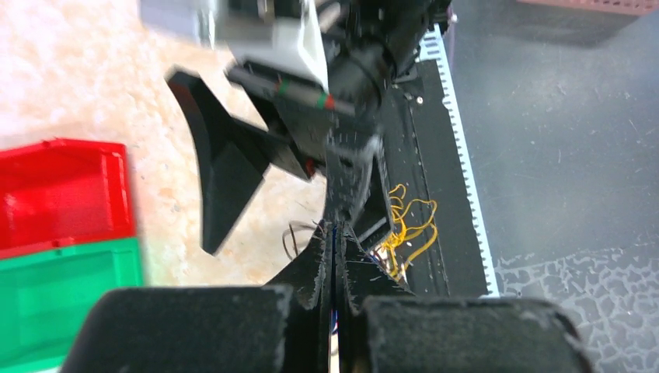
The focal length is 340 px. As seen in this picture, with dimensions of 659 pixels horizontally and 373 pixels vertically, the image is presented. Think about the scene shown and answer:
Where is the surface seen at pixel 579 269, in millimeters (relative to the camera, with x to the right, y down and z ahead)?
(329, 111, 447)

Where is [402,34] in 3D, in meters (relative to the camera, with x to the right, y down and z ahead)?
(0.041, -0.093, 0.204)

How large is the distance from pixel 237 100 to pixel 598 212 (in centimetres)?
52.0

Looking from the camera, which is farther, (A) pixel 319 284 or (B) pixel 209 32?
(B) pixel 209 32

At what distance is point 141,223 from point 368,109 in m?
0.380

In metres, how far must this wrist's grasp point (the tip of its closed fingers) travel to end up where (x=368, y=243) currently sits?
0.066

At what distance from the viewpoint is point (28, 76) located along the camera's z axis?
1.502 ft

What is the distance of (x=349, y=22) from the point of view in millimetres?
197

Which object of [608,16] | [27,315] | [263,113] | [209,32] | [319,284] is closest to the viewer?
[319,284]

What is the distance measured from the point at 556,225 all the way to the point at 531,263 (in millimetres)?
62

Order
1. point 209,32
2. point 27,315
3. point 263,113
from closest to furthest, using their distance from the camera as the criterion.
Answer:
point 209,32 → point 263,113 → point 27,315

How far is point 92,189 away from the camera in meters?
0.443

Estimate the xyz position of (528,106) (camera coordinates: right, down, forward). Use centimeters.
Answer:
(27.4, -11.2, 47.1)

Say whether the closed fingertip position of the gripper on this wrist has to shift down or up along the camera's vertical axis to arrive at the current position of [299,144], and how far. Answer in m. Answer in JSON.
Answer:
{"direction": "up", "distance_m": 0.044}

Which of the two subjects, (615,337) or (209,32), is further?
(615,337)

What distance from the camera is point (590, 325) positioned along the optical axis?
0.439 meters

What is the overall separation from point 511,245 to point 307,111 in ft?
1.314

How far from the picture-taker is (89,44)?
465mm

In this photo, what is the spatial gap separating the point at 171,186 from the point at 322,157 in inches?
13.15

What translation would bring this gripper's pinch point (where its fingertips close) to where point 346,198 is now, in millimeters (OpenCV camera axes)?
(5, -14, 5)

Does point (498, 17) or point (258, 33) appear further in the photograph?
point (498, 17)

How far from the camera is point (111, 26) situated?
1.537 feet

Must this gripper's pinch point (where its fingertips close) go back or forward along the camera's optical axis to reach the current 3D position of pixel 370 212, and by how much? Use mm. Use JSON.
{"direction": "forward", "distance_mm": 47}

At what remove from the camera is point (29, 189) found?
44.0 centimetres

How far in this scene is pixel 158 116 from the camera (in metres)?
0.457

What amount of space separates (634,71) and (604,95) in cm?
5.9

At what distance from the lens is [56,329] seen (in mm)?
420
